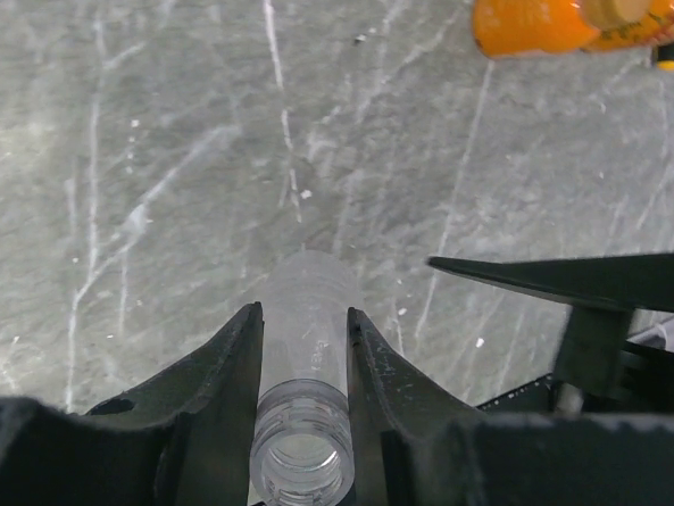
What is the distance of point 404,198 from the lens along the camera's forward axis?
1.354 ft

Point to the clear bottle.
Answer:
(309,439)

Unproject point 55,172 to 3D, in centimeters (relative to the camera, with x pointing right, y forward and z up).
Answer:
(-17.2, 29.5, 4.9)

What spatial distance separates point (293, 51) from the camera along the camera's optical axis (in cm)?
34.4

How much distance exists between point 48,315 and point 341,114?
9.68 inches

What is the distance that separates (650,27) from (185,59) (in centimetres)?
36.2

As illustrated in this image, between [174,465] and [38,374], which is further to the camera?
[38,374]

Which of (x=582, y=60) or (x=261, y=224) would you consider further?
(x=582, y=60)

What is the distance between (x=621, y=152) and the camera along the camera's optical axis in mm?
523

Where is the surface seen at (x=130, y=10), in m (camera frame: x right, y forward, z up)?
(-0.125, 0.294, 0.146)

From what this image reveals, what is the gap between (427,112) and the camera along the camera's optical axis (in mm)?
404

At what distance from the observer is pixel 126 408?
0.236 ft

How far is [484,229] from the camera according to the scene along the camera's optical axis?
0.461 metres

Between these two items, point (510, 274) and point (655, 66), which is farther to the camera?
point (655, 66)

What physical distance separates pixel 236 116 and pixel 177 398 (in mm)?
287

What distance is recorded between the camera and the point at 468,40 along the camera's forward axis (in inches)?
15.99

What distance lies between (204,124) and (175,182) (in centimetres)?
4.3

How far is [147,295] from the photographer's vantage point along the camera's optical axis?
0.336 metres
